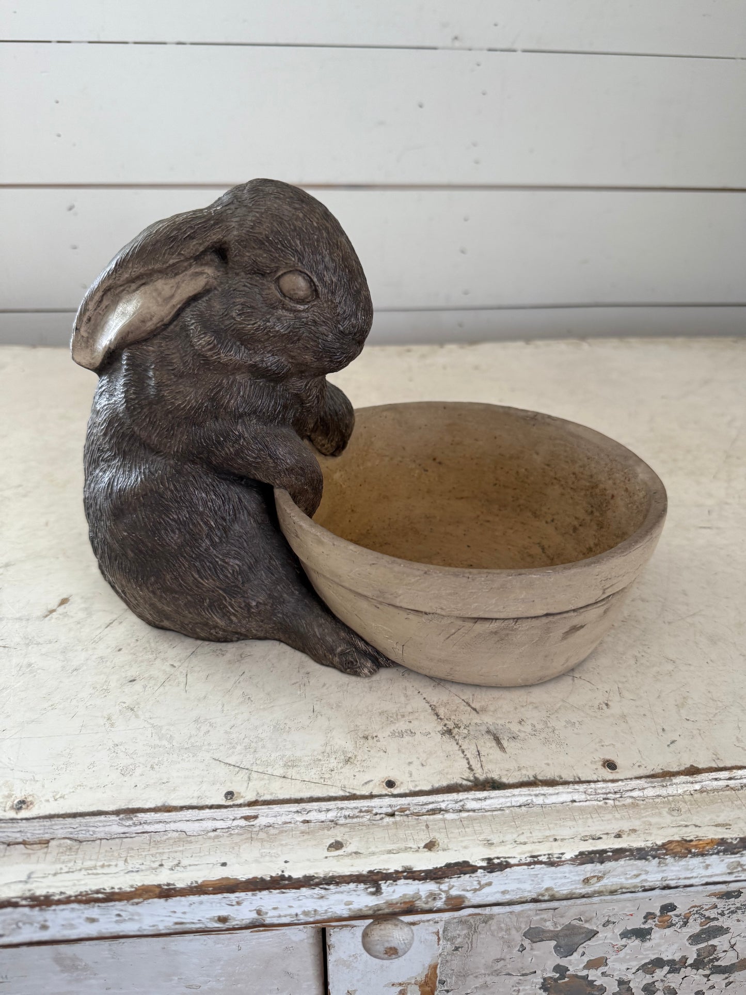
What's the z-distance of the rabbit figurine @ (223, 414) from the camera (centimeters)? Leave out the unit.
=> 60.5
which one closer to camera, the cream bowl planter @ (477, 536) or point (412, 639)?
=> point (412, 639)
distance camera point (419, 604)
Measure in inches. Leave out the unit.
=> 22.3
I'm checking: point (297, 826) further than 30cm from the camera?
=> Yes
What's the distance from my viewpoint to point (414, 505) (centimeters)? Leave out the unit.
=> 72.1
